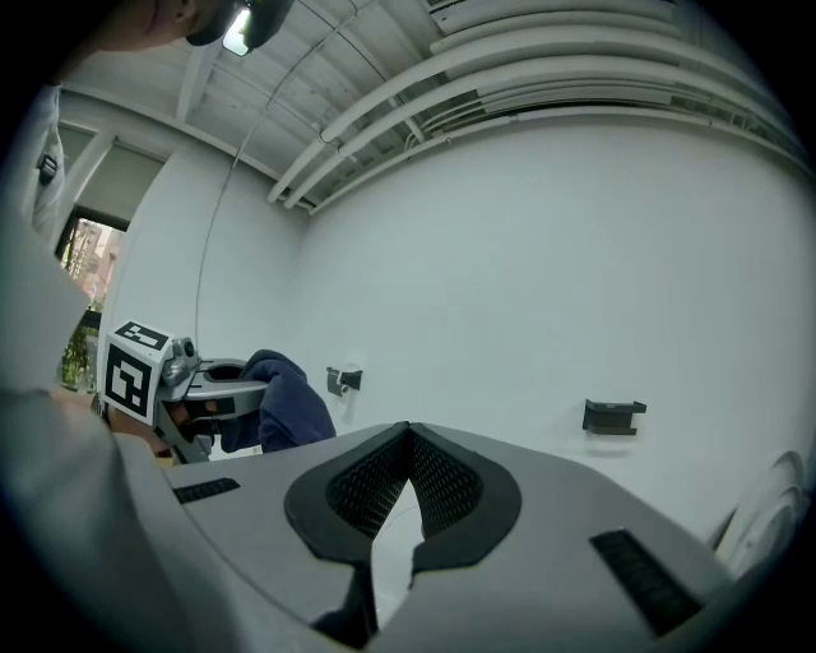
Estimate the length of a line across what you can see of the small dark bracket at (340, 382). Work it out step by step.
Actual size: about 16.5 cm
Opposite edges: (327, 381), (359, 385)
Size in the image = sqrt((359 - 327)^2 + (385 - 381)^2) = 32 px
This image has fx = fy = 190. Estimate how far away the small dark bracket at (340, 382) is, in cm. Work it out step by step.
Depth = focal length * actual size / size in the image = 190 * 16.5 / 32 = 98.0 cm
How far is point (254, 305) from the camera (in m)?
1.386
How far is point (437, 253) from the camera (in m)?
0.854
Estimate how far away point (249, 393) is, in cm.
15.4
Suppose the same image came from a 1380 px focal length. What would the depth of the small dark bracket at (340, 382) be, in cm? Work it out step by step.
Depth = focal length * actual size / size in the image = 1380 * 16.5 / 32 = 711.6 cm
